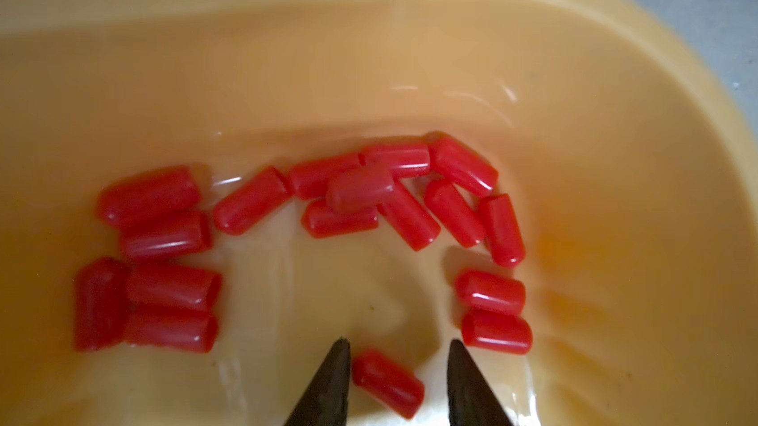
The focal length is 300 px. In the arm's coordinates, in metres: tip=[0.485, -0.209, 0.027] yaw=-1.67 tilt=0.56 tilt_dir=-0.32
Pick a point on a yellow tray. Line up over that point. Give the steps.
Yellow tray: pixel (671, 159)
Where the gripper would land: (399, 352)
Gap right in the image: about 0.039 m
Gap up in the image: about 0.052 m
Image right, in the arm's axes = (cos(yaw), sin(yaw)) = (cos(-1.67), sin(-1.67)) = (-0.099, -0.995)
Image up, in the arm's axes = (-sin(yaw), cos(yaw)) = (0.995, -0.099)
Move = gap right * image right + gap up * image up = 0.039 * (-0.099, -0.995) + 0.052 * (0.995, -0.099) = (0.048, -0.044) m
New position = tip + move = (0.485, -0.209) + (0.048, -0.044) = (0.533, -0.253) m
Distance to move = sqrt(0.048^2 + (-0.044)^2) = 0.065 m
Lined up already (within 0.02 m)? 0.065 >= 0.02, so no
